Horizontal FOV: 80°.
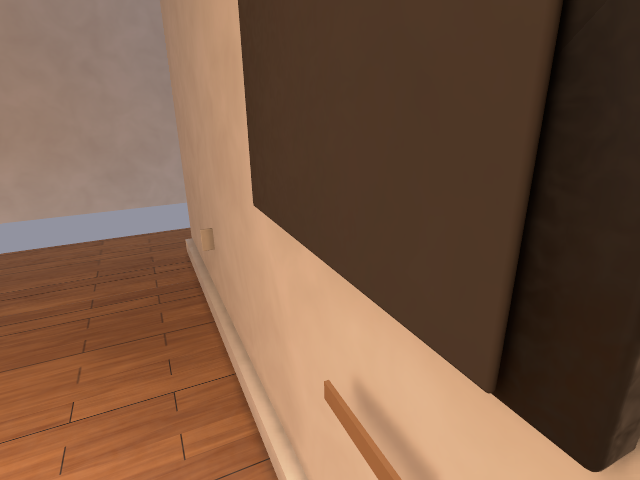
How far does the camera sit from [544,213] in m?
0.296

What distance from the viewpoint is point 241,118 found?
1255mm

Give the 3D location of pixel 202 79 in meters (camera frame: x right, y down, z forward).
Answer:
(-0.542, -0.740, 1.772)

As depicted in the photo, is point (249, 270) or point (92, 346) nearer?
point (249, 270)

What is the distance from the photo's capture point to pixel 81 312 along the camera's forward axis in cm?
242.2

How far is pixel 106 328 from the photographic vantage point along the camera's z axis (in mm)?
2244

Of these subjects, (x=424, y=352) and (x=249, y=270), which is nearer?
(x=424, y=352)

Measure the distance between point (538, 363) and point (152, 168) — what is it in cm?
509.6

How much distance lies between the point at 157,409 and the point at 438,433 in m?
1.464

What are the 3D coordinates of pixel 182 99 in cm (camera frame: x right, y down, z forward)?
(-90.4, -92.4, 252.8)

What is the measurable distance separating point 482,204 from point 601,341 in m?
0.130

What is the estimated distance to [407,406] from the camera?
61.2 cm

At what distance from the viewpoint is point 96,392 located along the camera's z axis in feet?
5.726

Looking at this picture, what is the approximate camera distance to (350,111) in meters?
0.493

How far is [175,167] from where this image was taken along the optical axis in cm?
488.8

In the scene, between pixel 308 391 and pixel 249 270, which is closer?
pixel 308 391

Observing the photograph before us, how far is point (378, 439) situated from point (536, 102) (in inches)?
25.81

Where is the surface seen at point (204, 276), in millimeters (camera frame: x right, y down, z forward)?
(-793, 251, 2640)

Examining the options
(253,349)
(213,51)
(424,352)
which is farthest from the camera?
(253,349)

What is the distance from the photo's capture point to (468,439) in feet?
1.615

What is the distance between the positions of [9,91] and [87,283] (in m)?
2.666

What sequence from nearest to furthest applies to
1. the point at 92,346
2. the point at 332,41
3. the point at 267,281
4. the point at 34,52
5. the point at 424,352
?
the point at 332,41 < the point at 424,352 < the point at 267,281 < the point at 92,346 < the point at 34,52

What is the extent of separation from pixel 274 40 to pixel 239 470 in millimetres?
1371
